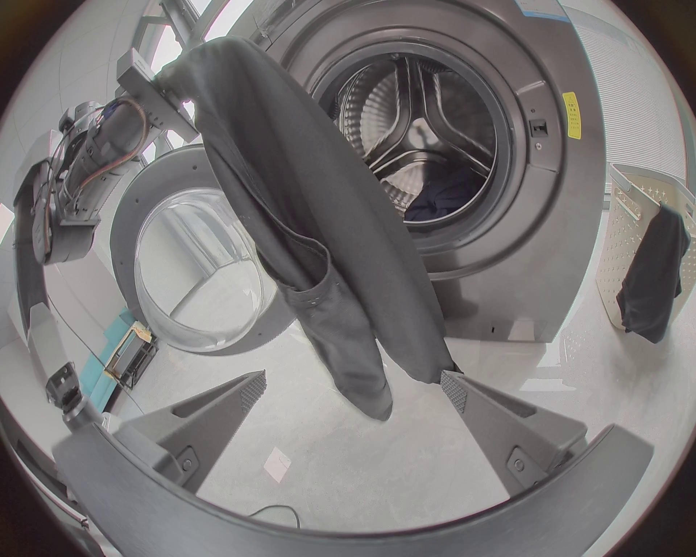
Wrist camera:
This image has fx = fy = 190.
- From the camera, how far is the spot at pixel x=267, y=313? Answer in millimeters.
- Roughly 391 millimeters from the viewpoint.
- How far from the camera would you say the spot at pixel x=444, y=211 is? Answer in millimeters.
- 372 millimeters from the camera.
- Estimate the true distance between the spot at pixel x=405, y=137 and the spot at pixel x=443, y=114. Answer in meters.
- Around 0.115 meters, point to point.
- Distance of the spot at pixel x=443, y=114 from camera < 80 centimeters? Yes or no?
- yes
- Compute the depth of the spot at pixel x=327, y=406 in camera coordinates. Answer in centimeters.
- Looks like 47.5 centimeters.
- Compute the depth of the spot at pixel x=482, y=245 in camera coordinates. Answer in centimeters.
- Depth: 26.4 centimeters.
